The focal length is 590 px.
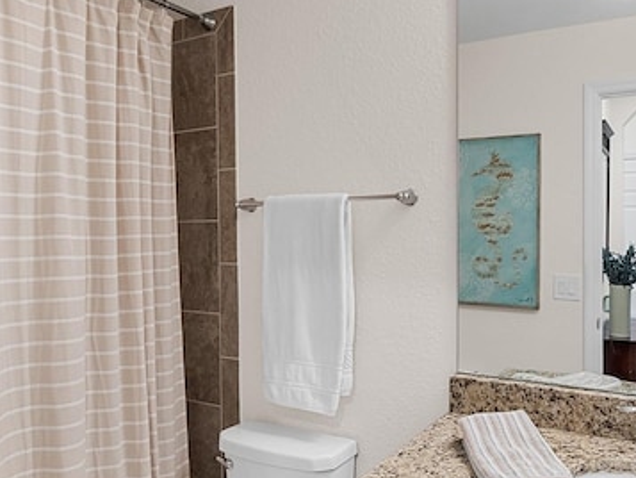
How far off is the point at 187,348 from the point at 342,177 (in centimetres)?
89

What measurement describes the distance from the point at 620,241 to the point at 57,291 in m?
1.45

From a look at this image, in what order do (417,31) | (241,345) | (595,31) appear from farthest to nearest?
(241,345) > (417,31) > (595,31)

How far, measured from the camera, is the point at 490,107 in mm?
1567

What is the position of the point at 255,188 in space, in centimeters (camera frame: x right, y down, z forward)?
(-21, -17, 201)

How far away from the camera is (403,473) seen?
3.97 ft

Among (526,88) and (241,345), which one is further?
(241,345)

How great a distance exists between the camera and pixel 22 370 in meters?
1.59

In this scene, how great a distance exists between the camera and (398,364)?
1740 millimetres

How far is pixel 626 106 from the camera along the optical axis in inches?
54.7

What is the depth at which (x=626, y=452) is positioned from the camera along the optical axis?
127 cm

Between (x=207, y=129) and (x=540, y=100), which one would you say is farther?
(x=207, y=129)

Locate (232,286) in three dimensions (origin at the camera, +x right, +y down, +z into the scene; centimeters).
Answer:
(-29, 16, 208)

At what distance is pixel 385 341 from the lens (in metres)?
1.76

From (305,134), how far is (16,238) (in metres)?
0.86

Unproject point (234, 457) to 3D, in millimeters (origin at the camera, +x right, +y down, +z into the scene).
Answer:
(-249, 661, 1840)

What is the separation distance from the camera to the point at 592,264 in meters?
1.45

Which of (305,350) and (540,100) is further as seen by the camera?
(305,350)

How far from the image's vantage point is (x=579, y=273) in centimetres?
147

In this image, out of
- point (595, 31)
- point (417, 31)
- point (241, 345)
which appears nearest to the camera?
point (595, 31)

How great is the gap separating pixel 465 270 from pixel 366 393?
503mm

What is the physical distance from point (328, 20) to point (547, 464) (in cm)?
137

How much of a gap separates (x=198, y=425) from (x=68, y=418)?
64 centimetres
